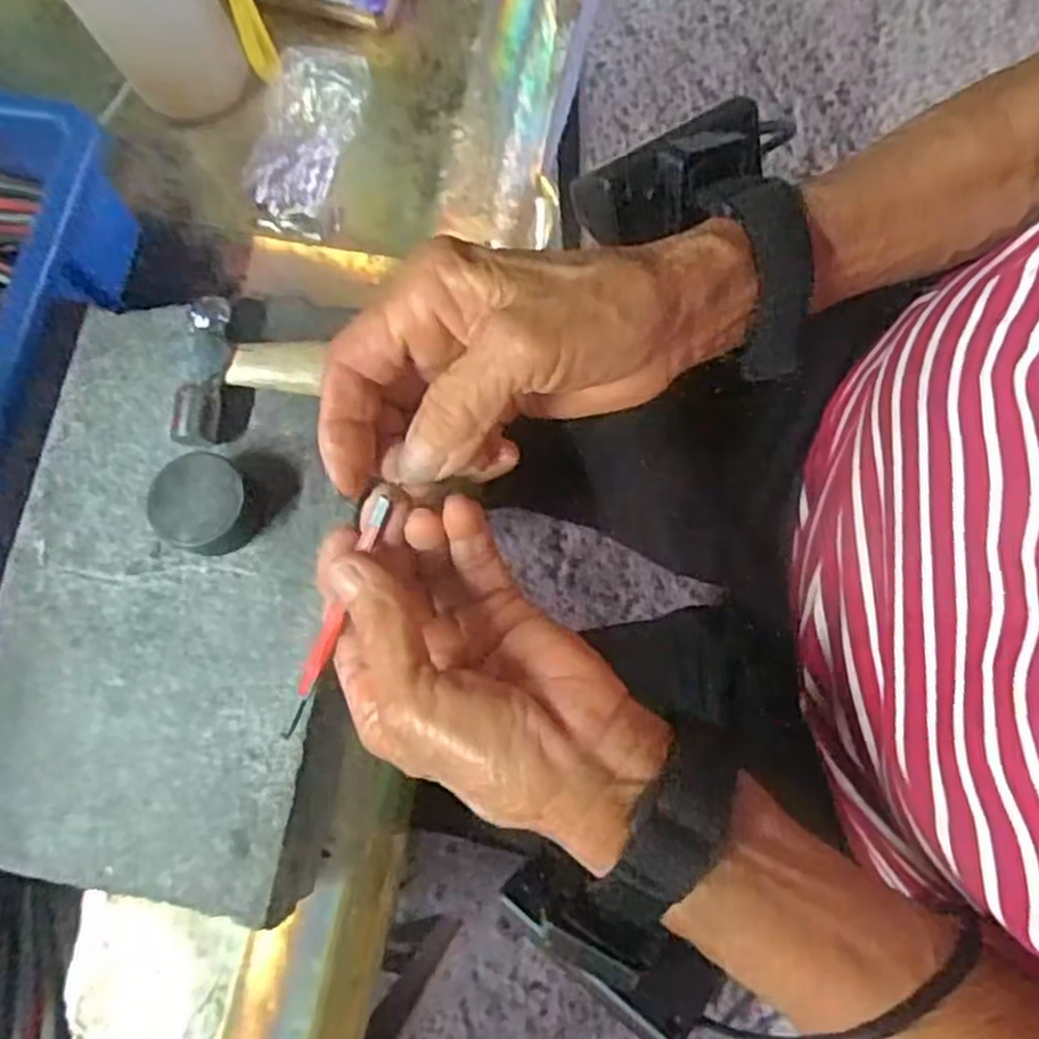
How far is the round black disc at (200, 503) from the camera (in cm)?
31.7
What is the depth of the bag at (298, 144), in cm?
41.7
